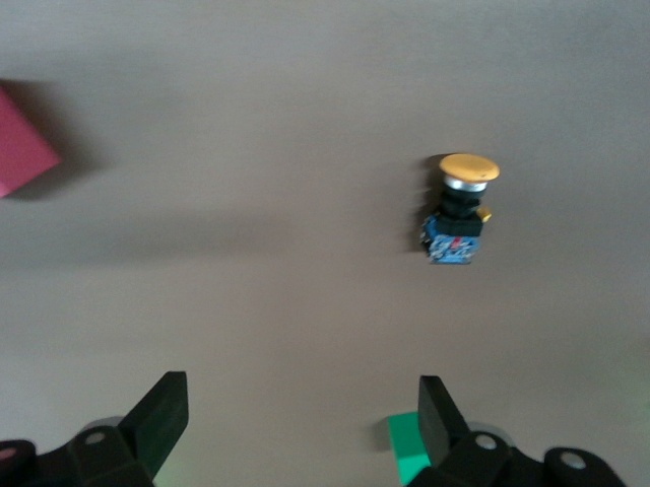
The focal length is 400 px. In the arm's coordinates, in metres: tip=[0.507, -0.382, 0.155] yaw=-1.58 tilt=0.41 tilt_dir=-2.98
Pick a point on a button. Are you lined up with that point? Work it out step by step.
Button: pixel (457, 213)
Spot straight below the gripper: (298, 230)
Gap right in the image ~ 0.113 m
Gap up in the image ~ 0.020 m
Image right, in the arm's axes = (cos(yaw), sin(yaw)) = (cos(-1.58), sin(-1.58)) = (-0.009, -1.000)
Image up, in the arm's axes = (-sin(yaw), cos(yaw)) = (1.000, -0.009)
Move = gap right * image right + gap up * image up = 0.113 * (-0.009, -1.000) + 0.020 * (1.000, -0.009) = (0.019, -0.113) m
Target = tip + move = (0.507, -0.382) + (0.019, -0.113) = (0.526, -0.495) m
Distance to move = sqrt(0.019**2 + (-0.113)**2) = 0.115 m
Lined up (within 0.02 m)? 0.115 >= 0.02, so no
